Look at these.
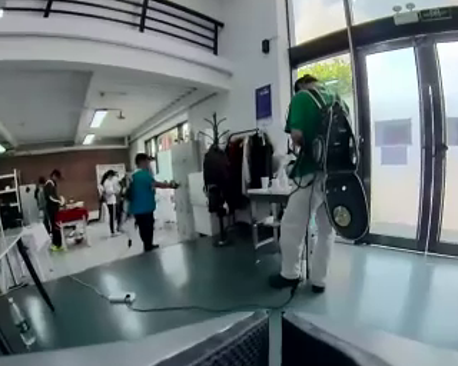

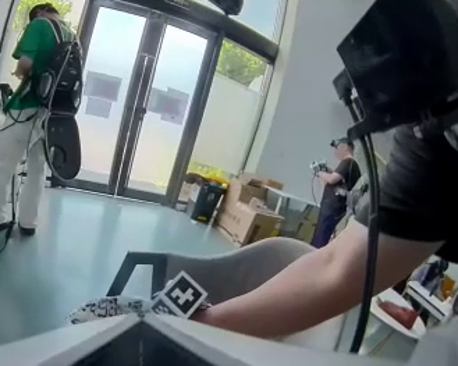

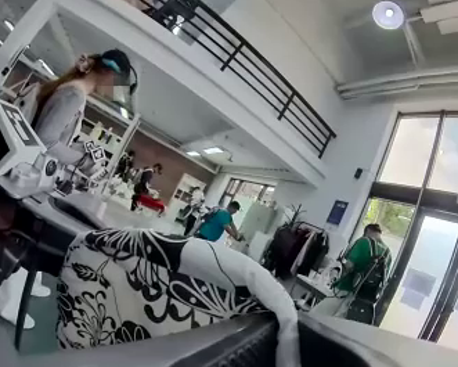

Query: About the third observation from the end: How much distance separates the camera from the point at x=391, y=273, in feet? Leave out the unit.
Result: 4.7
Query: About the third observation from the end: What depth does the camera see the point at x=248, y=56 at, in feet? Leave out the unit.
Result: 10.1
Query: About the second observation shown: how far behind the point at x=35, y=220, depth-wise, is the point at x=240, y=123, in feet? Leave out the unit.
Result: 6.7
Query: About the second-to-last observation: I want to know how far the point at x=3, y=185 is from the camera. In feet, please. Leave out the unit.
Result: 2.8
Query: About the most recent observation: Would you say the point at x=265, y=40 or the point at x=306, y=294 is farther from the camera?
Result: point at x=265, y=40
